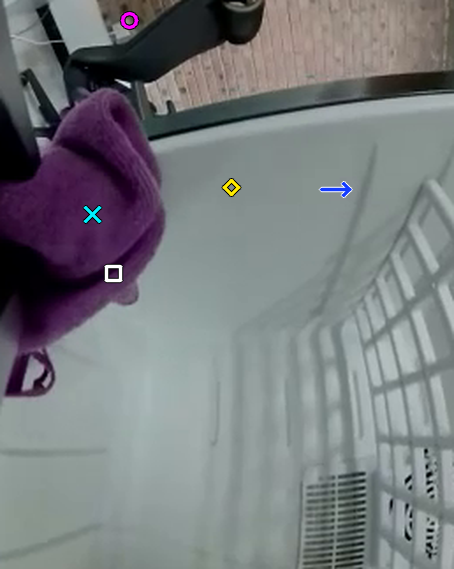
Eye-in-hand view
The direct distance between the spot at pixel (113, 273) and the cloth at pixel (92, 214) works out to 22 millimetres.
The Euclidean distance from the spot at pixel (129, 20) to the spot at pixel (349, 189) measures 1561 millimetres.
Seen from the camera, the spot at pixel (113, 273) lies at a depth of 87 millimetres.
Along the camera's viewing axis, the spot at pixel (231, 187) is 105 millimetres out.
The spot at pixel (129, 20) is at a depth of 854 millimetres.
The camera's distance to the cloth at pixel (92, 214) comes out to 76 millimetres.
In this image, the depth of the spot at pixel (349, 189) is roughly 111 millimetres.
